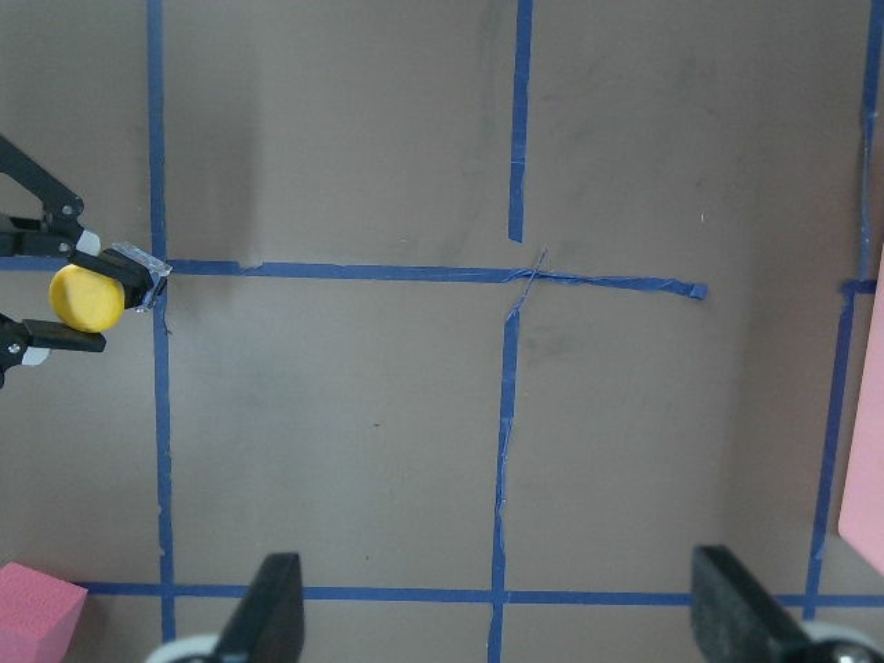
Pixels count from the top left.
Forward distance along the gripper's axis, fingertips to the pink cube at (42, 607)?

257mm from the fingertips.

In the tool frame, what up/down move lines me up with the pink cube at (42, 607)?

Move 157mm down.

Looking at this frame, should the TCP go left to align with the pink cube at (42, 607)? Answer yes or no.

Yes.

